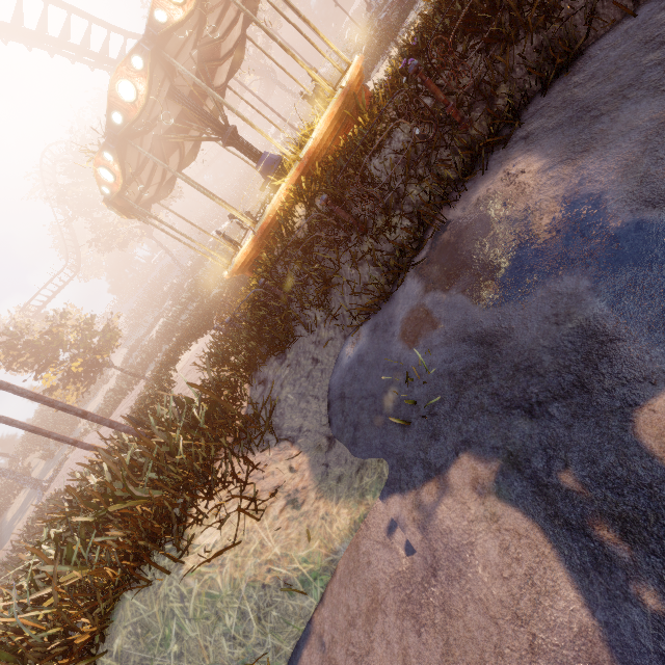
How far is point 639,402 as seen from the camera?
1.84 m

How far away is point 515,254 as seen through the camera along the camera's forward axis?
3162 millimetres

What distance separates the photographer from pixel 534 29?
4.02 m

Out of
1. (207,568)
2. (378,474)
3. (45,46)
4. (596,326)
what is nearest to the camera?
(596,326)

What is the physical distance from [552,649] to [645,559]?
2.11 ft

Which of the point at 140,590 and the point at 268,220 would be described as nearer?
the point at 140,590

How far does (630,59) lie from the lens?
10.4 feet

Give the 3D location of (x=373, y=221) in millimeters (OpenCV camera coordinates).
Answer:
(643, -1734, 5211)

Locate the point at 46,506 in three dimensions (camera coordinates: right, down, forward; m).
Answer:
(-16.41, 9.98, 19.06)

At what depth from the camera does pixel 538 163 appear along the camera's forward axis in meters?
3.53

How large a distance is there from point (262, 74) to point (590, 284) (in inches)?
1919

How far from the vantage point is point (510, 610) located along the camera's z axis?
73.1 inches

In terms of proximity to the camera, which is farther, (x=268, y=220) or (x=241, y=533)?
(x=268, y=220)

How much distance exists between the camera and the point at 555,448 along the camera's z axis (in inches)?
81.4

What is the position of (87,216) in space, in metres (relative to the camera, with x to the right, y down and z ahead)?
(-26.03, -12.33, 35.38)

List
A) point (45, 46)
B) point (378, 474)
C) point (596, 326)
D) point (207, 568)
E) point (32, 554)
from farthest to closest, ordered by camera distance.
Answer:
point (45, 46) → point (32, 554) → point (207, 568) → point (378, 474) → point (596, 326)

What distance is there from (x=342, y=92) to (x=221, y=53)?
5.52 meters

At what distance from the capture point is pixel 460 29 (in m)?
4.75

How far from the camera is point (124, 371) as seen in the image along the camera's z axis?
19781mm

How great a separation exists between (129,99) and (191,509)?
7.78m

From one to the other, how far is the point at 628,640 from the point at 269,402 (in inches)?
183

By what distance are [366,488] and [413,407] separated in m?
0.90

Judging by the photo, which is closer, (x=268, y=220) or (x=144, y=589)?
(x=144, y=589)
